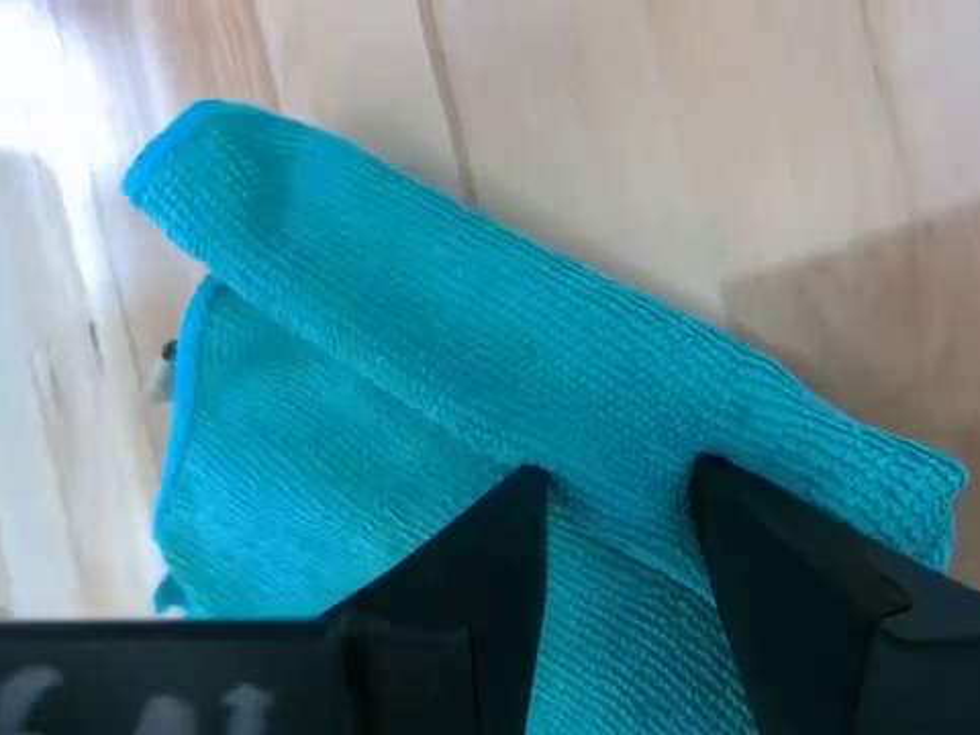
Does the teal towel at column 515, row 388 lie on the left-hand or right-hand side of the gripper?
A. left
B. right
A

